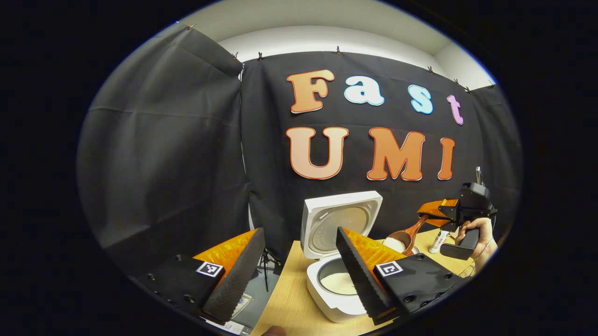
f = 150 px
<question>What's the z-distance of the point at (274, 98) from the camera? Roughly is fine.</question>
<answer>777 mm</answer>
<question>What's the z-distance of the point at (362, 146) from the camera? Roughly is fine.</question>
<answer>692 mm</answer>
<question>What's the z-distance of the point at (319, 69) from the camera? Roughly is fine.</question>
<answer>694 mm</answer>
<question>What's the z-distance of the point at (276, 73) from the camera? Roughly is fine.</question>
<answer>747 mm</answer>
<question>What's the z-distance of the point at (274, 89) from the camera? Roughly is fine.</question>
<answer>762 mm</answer>
<question>What's the z-distance of the point at (380, 99) from the camera? Roughly is fine.</question>
<answer>643 mm</answer>
<question>Is the point at (364, 269) at less than 50 mm from the camera?</question>
<answer>no</answer>
<question>Find the real distance, not the image one, between the point at (276, 73) and the point at (380, 99). Roughly is fine.</question>
<answer>638 mm</answer>
